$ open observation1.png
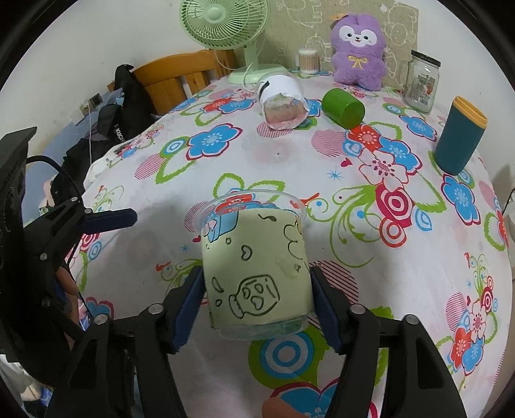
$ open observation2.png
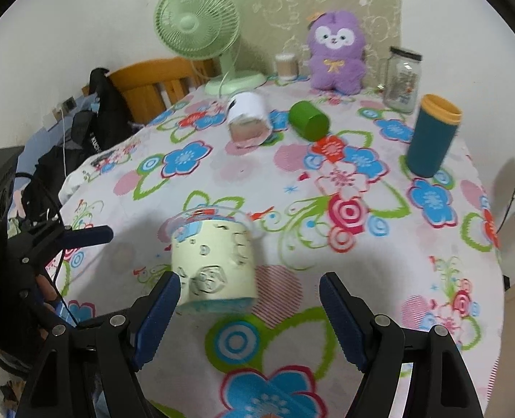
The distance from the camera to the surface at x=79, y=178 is forty-nine centimetres.
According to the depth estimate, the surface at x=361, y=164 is twenty-seven centimetres from the camera.
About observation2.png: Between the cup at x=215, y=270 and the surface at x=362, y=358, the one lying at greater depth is the cup at x=215, y=270.
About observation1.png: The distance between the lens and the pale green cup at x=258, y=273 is nine centimetres.
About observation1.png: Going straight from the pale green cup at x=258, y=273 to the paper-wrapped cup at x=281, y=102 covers twenty-one centimetres.
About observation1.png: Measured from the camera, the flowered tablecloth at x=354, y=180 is nineteen centimetres away.
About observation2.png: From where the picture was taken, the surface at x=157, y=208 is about twenty-seven centimetres away.
